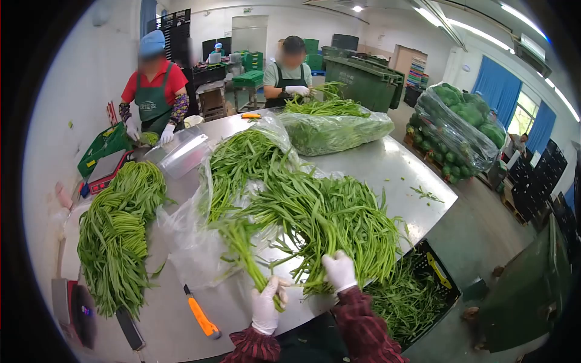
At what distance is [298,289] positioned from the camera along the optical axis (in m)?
0.486

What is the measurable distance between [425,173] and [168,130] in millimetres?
1655

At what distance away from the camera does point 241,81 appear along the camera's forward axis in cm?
228.5

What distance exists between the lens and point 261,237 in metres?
0.575

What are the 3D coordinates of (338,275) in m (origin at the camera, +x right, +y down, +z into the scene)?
(0.067, 0.180, 0.361)

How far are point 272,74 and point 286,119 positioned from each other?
0.657 meters

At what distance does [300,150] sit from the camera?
2.927 feet

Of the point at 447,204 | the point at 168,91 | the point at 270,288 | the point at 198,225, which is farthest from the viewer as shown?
the point at 168,91

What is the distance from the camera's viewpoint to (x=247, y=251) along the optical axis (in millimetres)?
352

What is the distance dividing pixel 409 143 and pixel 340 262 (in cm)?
322.3

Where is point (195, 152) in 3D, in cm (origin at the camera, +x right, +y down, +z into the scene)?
(-60.7, -20.9, 86.4)

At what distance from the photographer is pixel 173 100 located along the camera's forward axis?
3.009ft

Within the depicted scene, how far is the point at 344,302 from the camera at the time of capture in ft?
1.120

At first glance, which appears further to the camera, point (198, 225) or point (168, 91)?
point (168, 91)

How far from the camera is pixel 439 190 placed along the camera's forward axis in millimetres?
852

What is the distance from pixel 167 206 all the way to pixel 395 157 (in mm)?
1226

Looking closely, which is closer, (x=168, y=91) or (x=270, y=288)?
(x=270, y=288)

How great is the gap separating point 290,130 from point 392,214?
2.019 feet

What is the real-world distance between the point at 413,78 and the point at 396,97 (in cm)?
426.3

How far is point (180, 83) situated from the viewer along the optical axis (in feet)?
2.975

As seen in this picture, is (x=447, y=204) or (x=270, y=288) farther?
(x=447, y=204)

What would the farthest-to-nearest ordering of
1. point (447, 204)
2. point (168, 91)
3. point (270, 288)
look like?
point (168, 91)
point (447, 204)
point (270, 288)

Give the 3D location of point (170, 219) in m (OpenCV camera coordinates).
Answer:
(-0.518, 0.108, 0.559)
